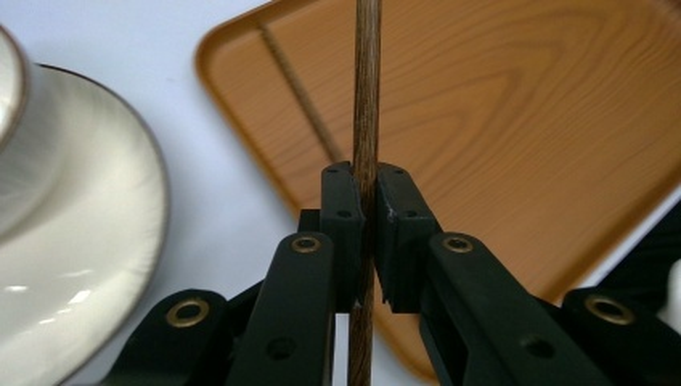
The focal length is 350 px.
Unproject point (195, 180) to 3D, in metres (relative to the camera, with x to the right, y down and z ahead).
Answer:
(-0.086, -0.007, 0.206)

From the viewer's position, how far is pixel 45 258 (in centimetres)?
17.9

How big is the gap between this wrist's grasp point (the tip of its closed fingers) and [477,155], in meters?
0.147

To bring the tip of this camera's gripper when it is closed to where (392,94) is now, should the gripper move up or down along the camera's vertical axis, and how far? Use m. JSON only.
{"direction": "up", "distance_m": 0.070}

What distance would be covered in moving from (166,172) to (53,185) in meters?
0.063

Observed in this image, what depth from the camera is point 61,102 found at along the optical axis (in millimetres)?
179

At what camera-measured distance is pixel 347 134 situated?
22.4 cm

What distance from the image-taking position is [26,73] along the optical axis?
14.3 cm

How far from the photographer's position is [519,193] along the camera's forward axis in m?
0.225

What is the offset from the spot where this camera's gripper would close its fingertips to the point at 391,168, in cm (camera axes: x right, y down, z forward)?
(0.5, -0.9, -0.8)

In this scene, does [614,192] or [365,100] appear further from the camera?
[614,192]

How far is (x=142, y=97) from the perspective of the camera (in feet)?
0.720

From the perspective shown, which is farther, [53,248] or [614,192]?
[614,192]

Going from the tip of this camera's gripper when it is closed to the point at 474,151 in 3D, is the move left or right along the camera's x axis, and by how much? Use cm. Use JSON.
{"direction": "right", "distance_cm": 7.9}

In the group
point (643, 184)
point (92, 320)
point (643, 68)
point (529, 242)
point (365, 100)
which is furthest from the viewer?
point (643, 68)

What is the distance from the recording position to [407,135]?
0.229 m

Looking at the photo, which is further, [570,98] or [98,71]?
[570,98]

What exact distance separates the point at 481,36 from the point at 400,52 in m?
0.069

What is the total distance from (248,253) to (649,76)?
0.332 meters

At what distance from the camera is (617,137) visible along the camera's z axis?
0.250 metres

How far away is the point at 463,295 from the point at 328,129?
176 mm

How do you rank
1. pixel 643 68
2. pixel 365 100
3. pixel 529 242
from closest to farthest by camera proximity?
1. pixel 365 100
2. pixel 529 242
3. pixel 643 68

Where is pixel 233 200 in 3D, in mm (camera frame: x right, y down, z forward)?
(-63, 4, 205)

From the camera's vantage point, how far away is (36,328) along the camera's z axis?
16.7 cm

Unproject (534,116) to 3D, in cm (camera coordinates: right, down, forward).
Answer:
(13.8, -5.5, 24.7)

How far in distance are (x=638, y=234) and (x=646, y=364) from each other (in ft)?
0.747

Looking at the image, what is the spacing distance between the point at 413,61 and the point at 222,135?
143 mm
